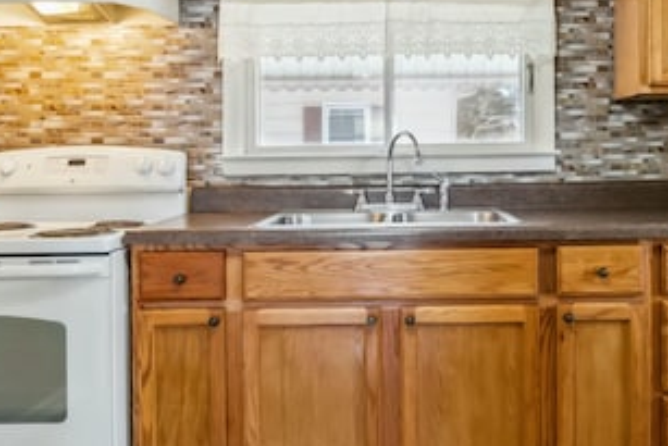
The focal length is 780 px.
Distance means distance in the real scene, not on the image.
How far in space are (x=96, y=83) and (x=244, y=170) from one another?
646 millimetres

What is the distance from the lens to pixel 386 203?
9.54ft

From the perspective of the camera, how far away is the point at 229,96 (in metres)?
2.97

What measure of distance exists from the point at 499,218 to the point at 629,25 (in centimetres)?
81

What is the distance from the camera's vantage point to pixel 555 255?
2.30 metres

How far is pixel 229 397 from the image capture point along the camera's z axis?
2381 mm

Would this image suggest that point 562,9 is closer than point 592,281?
No

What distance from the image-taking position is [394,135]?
290 cm

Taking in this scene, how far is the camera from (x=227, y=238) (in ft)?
7.71

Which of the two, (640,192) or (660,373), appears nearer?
(660,373)

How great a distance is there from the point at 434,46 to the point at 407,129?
328mm

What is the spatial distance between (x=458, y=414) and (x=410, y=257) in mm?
491

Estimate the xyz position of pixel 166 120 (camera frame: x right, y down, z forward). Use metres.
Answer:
(-0.63, -0.39, 3.00)

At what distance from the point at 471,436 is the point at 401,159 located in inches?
42.3

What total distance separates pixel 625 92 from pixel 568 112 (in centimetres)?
23

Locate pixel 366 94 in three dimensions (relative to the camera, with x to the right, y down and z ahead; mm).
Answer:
(128, -493, 2982)

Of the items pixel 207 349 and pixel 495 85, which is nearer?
pixel 207 349

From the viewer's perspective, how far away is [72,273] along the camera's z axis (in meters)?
2.25

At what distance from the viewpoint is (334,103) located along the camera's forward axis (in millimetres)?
2998

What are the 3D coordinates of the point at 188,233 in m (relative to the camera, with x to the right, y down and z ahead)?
(-0.43, 0.03, 2.36)

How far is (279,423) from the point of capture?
7.80 ft
